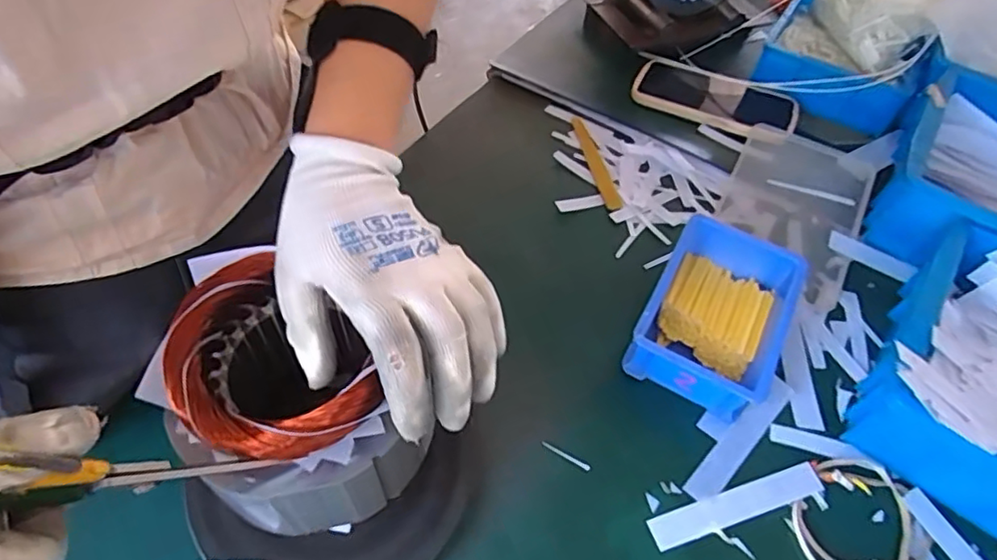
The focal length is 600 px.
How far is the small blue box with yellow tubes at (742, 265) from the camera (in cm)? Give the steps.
Edges: (759, 238), (685, 399)
Real size: about 14.1 cm
Size in the image = sqrt((759 - 685)^2 + (399 - 238)^2) = 177 px
Depth = focal length * real size / size in the image = 600 * 14.1 / 177 = 47.8 cm
